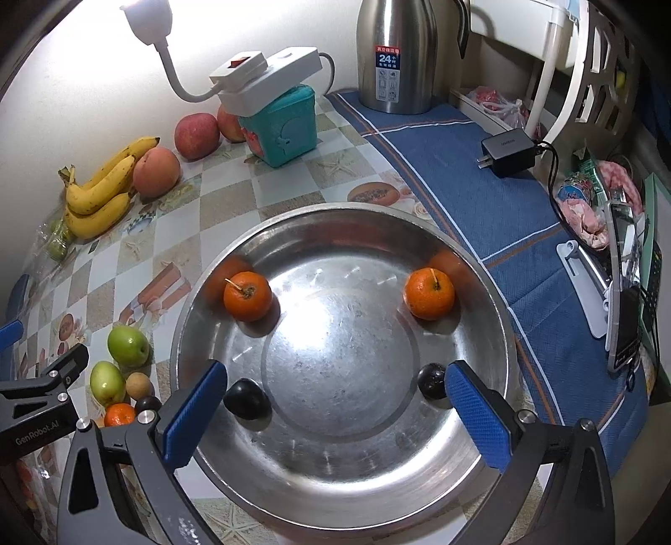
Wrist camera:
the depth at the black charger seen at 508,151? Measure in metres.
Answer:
It's 0.222 metres away.
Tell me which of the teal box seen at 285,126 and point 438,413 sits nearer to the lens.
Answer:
It's point 438,413.
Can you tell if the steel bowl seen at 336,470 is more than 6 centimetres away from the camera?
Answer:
Yes
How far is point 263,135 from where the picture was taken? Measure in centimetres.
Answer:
Point 263,135 sits about 23.5 centimetres away.
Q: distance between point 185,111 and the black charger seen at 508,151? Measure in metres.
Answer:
Approximately 0.480 metres.
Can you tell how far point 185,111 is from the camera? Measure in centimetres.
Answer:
It's about 29.9 centimetres away.
